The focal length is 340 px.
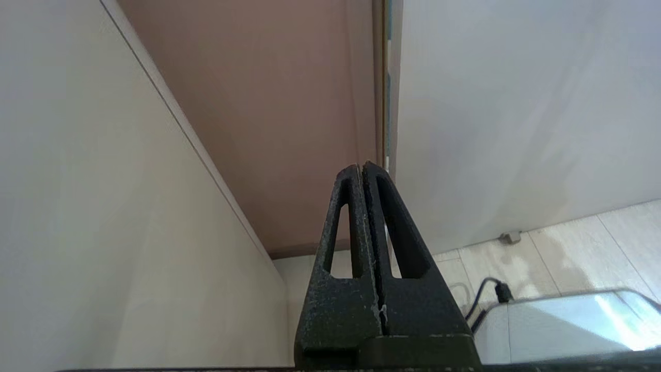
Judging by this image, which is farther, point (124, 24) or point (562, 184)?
point (562, 184)

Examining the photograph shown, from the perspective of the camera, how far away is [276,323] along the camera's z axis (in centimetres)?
71.3

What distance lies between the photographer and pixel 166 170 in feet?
1.300

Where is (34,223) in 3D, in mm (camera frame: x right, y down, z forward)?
(-193, 19, 217)

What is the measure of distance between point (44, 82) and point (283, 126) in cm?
37.1

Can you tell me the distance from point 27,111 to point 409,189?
1.691ft

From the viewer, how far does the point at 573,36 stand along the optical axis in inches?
15.82

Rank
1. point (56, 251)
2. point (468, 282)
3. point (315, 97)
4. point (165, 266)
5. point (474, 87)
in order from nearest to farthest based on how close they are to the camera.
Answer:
point (56, 251)
point (165, 266)
point (474, 87)
point (315, 97)
point (468, 282)

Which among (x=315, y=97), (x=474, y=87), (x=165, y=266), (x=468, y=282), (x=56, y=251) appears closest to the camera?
(x=56, y=251)

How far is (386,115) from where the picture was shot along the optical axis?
49.4 centimetres

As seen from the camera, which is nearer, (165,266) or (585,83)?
(165,266)

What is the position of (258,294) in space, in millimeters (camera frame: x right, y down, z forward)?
(-137, 192, 642)

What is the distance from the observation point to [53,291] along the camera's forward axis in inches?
8.68

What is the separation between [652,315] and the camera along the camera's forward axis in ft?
1.599

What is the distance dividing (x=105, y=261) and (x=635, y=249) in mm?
1066

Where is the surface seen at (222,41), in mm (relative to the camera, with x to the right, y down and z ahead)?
(-151, -217, 469)

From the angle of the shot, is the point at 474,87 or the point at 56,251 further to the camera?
the point at 474,87

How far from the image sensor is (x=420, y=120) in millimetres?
479

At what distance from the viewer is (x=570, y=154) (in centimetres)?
58.7

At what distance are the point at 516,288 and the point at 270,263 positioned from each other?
56.7cm

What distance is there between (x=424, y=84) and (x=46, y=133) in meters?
0.394

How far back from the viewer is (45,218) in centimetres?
22.5

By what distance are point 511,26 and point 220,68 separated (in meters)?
0.393
